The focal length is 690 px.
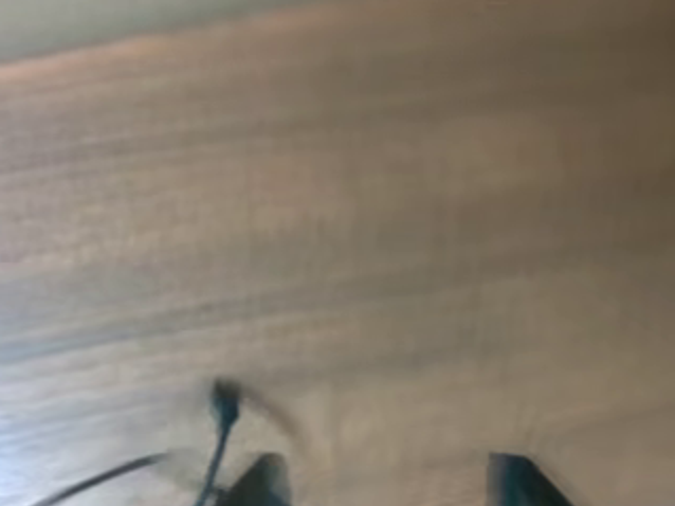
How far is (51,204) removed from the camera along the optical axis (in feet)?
1.470

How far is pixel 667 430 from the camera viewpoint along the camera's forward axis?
340mm

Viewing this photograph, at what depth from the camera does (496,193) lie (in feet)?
1.362

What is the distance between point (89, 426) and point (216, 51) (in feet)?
0.870

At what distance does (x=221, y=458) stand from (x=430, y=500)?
0.359 ft

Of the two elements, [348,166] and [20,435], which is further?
[348,166]

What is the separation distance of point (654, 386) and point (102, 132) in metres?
0.377

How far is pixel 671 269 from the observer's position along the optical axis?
379 millimetres

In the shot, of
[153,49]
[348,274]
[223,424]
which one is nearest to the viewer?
[223,424]

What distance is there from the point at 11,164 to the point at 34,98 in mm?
54

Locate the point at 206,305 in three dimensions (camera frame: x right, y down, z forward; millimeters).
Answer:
(-74, 30, 404)

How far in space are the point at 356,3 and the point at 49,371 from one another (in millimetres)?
321

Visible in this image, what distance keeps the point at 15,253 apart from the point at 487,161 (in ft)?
0.969

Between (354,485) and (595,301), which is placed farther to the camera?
(595,301)

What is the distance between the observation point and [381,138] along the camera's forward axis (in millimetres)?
444

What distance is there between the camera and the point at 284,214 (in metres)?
0.426

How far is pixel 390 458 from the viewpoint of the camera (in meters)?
0.353

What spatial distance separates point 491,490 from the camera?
33.9 centimetres

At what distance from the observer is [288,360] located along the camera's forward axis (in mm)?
382

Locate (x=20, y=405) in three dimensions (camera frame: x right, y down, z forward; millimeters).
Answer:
(-171, 82, 389)

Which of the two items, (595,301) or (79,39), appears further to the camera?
(79,39)

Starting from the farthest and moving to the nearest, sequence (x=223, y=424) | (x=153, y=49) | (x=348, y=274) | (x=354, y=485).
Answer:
1. (x=153, y=49)
2. (x=348, y=274)
3. (x=223, y=424)
4. (x=354, y=485)

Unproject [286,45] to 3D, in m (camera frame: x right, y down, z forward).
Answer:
(-0.035, -0.148, 0.489)
